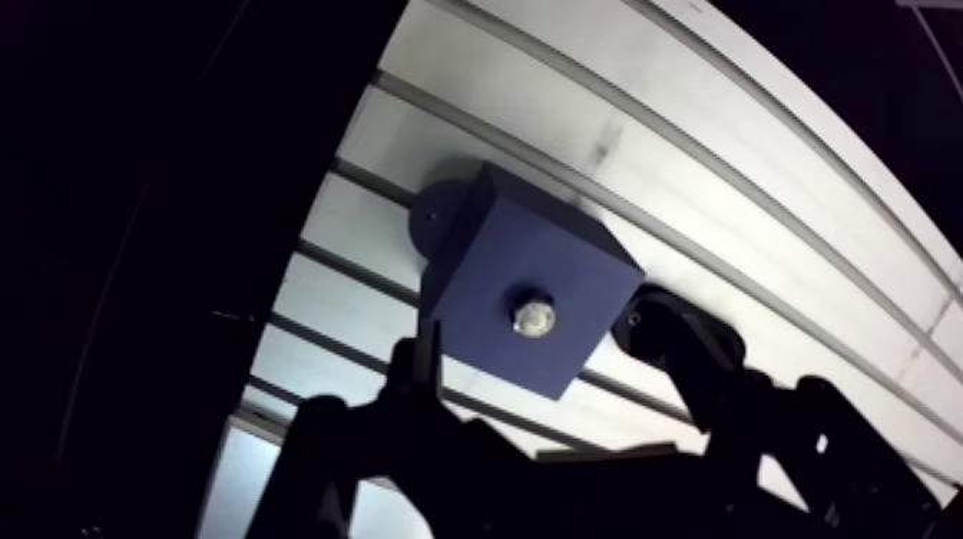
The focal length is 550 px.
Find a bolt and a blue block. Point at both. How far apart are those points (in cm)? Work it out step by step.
Bolt: at (533, 314), depth ≈ 23.0 cm
Blue block: at (480, 258), depth ≈ 22.4 cm
Gap in the image plane ≈ 3.2 cm
Depth gap = 23.0 - 22.4 = 0.6 cm
Total distance = √(gap in the image plane² + depth gap²) = √(3.2² + 0.6²) = 3.3 cm
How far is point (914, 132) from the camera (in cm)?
27.1
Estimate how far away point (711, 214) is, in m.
0.29
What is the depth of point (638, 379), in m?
0.34
